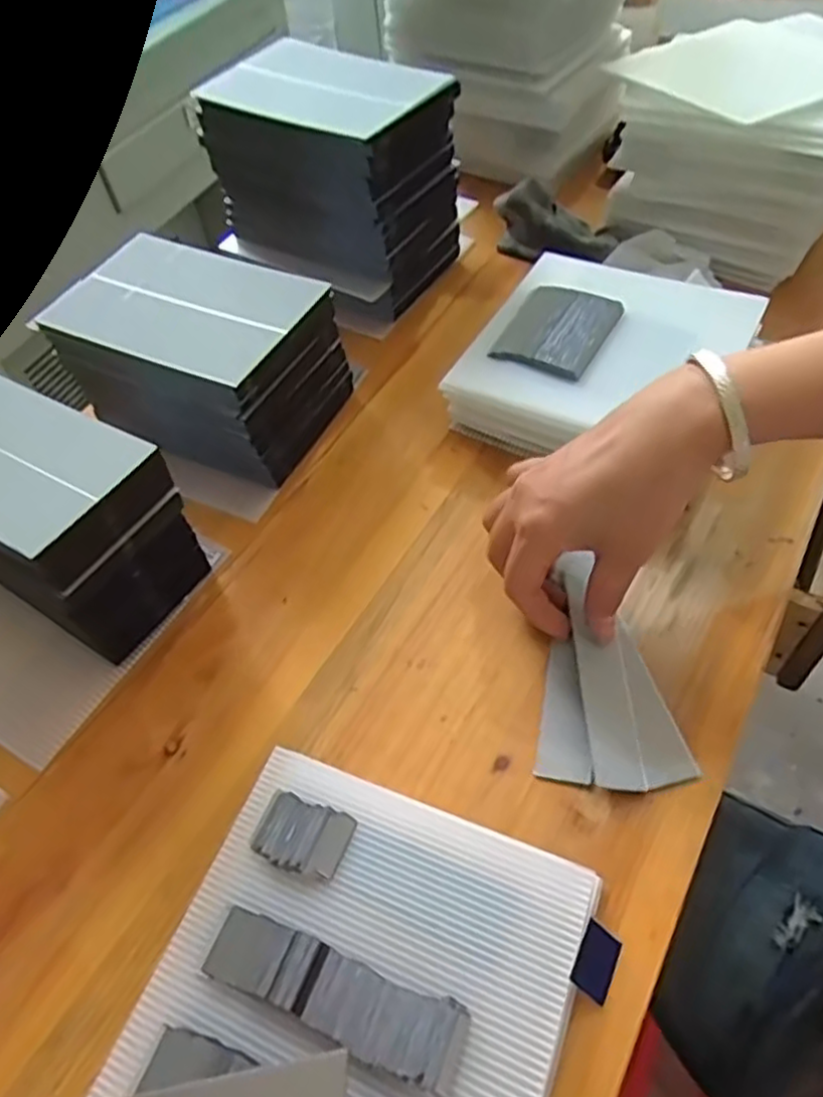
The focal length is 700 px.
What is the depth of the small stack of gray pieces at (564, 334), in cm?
46.4
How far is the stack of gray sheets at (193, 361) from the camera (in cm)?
47.7
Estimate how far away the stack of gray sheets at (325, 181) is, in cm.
55.0
